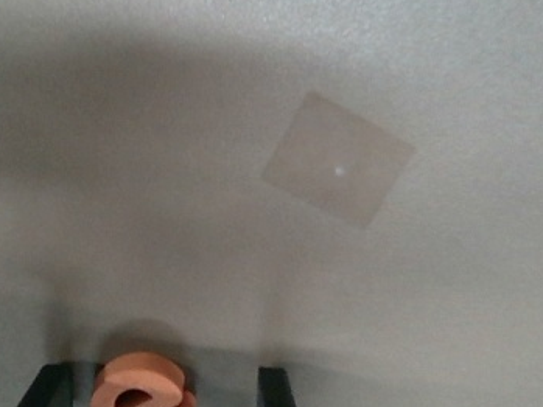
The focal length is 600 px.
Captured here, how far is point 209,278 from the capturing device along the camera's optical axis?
152 millimetres

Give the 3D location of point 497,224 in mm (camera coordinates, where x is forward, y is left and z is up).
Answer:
(158, -56, -5)

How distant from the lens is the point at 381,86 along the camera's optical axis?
0.470 ft

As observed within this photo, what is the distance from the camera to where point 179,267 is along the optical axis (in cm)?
15.0

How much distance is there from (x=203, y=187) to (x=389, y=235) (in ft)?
0.159

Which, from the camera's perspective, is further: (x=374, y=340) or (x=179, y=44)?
(x=374, y=340)

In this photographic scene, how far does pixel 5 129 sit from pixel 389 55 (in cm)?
9.1

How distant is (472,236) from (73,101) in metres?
0.104

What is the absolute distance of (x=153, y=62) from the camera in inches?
5.27

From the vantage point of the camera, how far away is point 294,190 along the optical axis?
0.148m

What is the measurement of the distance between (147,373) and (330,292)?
0.166ft

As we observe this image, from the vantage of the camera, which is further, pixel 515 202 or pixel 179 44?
pixel 515 202

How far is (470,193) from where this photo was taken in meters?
0.155

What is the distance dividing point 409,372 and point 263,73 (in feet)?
0.295

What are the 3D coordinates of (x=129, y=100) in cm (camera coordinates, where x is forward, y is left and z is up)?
(13.6, 3.3, 2.4)

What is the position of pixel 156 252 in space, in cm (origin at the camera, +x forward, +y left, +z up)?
(14.8, 2.9, -1.2)

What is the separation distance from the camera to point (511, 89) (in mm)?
148

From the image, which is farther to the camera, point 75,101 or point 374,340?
point 374,340

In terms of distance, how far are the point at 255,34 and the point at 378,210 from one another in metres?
0.053

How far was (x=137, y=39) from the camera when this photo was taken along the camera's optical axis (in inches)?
5.19

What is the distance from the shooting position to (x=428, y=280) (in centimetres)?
16.1
